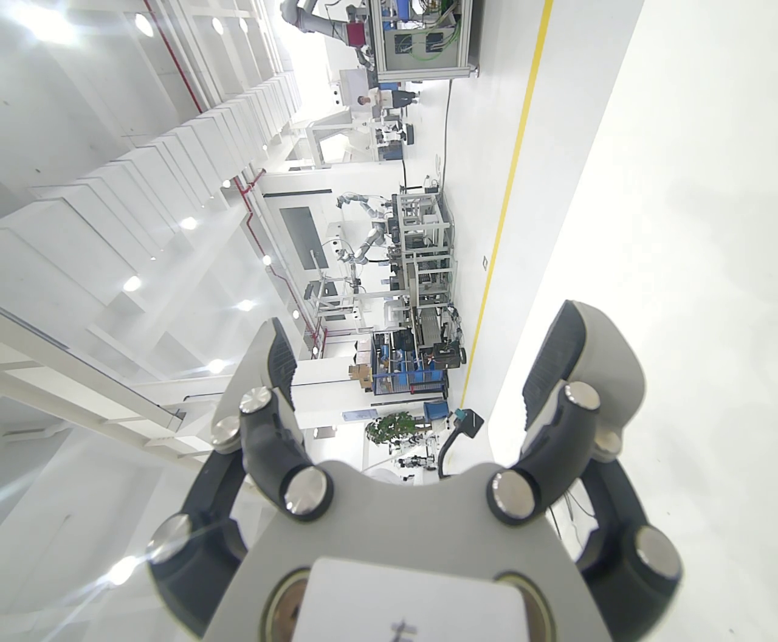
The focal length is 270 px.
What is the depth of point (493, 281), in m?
2.631
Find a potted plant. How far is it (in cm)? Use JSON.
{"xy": [398, 424], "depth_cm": 584.2}
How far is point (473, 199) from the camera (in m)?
3.032
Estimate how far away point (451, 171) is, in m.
3.831
